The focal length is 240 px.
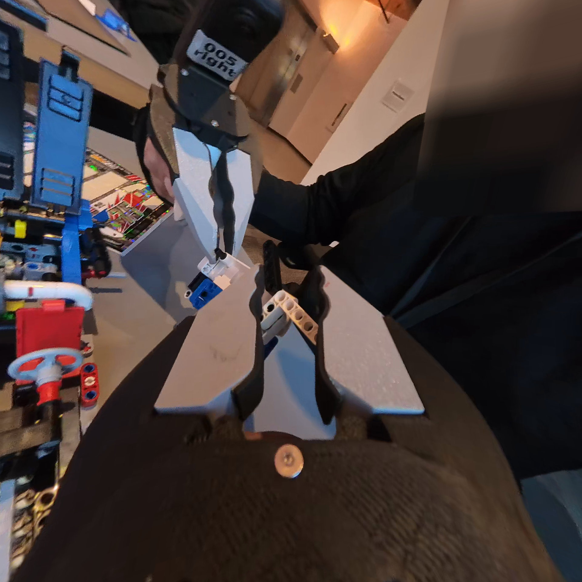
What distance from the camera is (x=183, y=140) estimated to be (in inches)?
7.16

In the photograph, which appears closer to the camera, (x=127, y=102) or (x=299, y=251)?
(x=127, y=102)

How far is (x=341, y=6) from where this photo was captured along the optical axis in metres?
4.119

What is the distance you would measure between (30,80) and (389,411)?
51.4 centimetres

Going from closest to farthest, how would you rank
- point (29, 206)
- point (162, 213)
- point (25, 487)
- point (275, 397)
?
point (25, 487), point (29, 206), point (275, 397), point (162, 213)

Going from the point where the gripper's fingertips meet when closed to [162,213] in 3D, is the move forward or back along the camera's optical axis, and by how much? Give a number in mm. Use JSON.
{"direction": "forward", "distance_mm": 160}

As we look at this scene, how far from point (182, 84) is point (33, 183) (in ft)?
0.411

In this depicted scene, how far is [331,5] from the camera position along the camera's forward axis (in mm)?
4101

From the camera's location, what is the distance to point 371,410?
0.206 feet

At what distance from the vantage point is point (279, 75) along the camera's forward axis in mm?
4685

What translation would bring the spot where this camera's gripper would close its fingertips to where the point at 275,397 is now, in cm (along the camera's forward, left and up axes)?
(7.2, 1.4, -11.3)

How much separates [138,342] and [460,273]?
31.1cm

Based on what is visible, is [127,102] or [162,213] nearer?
[162,213]

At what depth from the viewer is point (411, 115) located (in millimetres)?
2168

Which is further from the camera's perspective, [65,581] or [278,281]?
[278,281]

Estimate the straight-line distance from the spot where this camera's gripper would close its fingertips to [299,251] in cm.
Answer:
36.8

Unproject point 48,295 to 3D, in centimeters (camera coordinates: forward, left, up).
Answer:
(11.7, 11.7, -0.2)

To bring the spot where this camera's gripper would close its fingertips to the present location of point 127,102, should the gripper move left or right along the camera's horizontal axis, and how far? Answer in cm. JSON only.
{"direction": "left", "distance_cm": 24.2}

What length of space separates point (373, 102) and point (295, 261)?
2.703 meters

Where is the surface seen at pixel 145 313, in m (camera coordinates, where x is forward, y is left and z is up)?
(0.207, 0.124, -0.019)

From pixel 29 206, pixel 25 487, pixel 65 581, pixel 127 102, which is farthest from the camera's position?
pixel 127 102

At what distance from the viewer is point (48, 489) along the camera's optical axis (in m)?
0.105

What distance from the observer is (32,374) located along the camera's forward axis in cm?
10.6

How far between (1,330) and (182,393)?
5.01 inches

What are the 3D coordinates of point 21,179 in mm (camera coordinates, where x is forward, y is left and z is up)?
(142, 157, 65)

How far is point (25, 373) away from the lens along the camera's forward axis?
0.344ft

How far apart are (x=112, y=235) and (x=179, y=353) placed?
0.229 m
